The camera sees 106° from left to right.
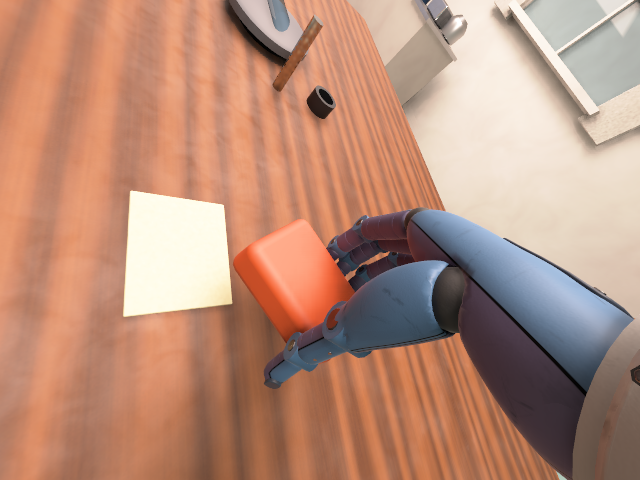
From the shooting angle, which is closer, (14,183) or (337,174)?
(14,183)

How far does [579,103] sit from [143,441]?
117.99 inches

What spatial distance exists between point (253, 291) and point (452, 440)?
18.43 inches

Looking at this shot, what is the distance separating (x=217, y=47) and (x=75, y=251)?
388mm

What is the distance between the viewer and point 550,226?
2.02 metres

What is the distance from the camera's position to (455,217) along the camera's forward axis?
105 mm

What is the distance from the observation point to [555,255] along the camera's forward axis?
6.507ft

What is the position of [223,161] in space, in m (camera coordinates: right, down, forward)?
(-0.128, -0.104, 0.318)

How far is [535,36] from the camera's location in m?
2.05

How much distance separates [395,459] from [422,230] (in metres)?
0.36

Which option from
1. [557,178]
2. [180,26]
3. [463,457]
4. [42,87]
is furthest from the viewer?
[557,178]

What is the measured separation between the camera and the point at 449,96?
268.6 cm

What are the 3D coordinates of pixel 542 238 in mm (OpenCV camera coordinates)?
(1904, -13, 2048)

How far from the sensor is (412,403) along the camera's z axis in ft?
1.22

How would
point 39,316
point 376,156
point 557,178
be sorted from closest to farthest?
point 39,316 → point 376,156 → point 557,178

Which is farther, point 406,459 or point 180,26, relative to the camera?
point 180,26

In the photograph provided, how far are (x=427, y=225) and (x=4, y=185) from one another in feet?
0.98

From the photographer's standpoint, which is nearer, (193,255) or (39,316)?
(39,316)

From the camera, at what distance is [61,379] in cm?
16.4

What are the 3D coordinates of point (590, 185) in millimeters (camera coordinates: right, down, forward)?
(2099, -423, 1858)

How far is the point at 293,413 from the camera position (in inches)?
9.94

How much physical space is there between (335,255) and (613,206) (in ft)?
8.78

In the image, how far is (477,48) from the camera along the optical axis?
2.50 metres
